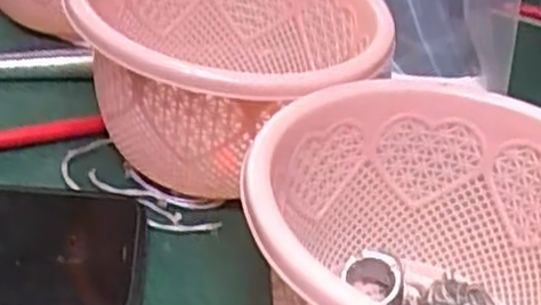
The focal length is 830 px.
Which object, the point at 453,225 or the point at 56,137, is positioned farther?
the point at 56,137

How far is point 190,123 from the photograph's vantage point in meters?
0.348

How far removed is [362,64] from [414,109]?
30 mm

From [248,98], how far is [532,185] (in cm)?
12.4

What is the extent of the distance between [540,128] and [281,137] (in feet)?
0.343

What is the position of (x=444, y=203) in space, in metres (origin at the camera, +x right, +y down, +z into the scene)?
(0.077, 0.023, 0.369)

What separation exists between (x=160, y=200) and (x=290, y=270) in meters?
0.160

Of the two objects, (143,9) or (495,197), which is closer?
(495,197)

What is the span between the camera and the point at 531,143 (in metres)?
0.340

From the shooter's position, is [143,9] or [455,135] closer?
[455,135]

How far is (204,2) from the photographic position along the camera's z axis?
1.449ft

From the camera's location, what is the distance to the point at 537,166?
0.342 m

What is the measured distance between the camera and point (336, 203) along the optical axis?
1.171 feet

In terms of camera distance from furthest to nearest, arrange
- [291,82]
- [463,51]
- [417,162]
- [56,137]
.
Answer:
[463,51], [56,137], [417,162], [291,82]

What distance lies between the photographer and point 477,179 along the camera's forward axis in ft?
1.184

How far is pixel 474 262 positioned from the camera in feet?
1.203

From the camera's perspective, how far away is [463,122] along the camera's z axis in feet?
1.145

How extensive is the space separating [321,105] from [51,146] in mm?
153

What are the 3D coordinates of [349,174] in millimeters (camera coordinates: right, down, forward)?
(34, 9, 354)

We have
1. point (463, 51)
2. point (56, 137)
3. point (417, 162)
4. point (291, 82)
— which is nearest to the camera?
point (291, 82)

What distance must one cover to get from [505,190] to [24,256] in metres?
0.206

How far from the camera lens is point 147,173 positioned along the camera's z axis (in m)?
0.392

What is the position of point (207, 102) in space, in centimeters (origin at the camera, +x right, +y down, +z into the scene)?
(-2.6, -2.0, 33.6)
